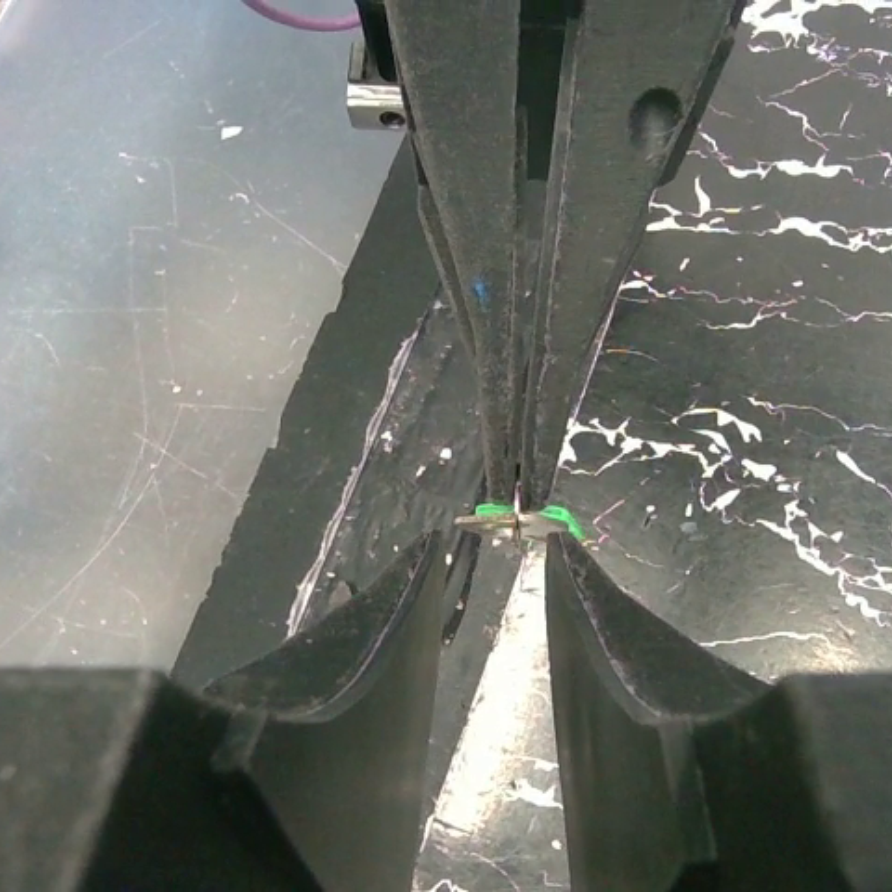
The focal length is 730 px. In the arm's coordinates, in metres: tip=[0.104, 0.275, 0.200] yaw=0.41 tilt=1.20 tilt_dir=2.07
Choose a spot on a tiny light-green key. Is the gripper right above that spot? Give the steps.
Tiny light-green key: pixel (519, 521)
Going straight down, the gripper lands at: (587, 630)
Error right in the image ≈ 0.004 m
Error up in the image ≈ 0.007 m
Image right, in the arm's axes = (cos(yaw), sin(yaw)) = (cos(0.41), sin(0.41)) = (0.917, 0.399)
Image up, in the arm's axes = (-sin(yaw), cos(yaw)) = (-0.399, 0.917)
Move = error right × image right + error up × image up = 0.004 × (0.917, 0.399) + 0.007 × (-0.399, 0.917) = (0.001, 0.008) m
New position = tip + move = (0.104, 0.275) + (0.001, 0.008) = (0.105, 0.283) m
Distance to move = √(0.001² + 0.008²) = 0.008 m
Lined up (within 0.02 m)? 0.008 < 0.02, so yes
